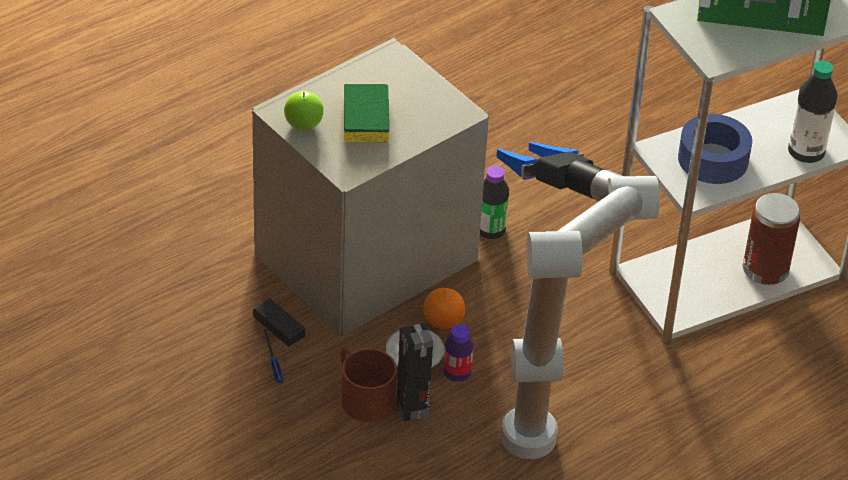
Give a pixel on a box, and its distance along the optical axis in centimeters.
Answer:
(414, 371), 381.5 centimeters

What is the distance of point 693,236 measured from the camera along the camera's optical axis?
422.1 cm

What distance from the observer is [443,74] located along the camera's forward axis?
14.762 feet

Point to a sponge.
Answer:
(366, 113)

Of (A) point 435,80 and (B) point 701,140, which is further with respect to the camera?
(A) point 435,80

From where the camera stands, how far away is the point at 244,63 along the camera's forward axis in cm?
450.0

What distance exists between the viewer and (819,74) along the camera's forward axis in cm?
381.6

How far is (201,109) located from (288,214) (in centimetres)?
50.6

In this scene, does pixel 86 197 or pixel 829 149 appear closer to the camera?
pixel 829 149

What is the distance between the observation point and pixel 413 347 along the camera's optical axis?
148.56 inches

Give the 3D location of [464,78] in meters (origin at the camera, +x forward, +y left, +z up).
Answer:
(4.494, -0.075, 0.300)

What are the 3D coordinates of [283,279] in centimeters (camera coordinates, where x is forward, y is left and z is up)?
(410.1, 23.8, -6.7)

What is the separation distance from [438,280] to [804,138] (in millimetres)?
670

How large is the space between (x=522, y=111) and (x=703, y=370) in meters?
0.69

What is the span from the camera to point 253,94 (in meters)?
4.44

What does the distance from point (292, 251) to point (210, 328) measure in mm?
187

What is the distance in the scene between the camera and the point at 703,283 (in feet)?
13.52

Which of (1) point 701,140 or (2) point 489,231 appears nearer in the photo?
(1) point 701,140

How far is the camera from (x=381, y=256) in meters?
3.96
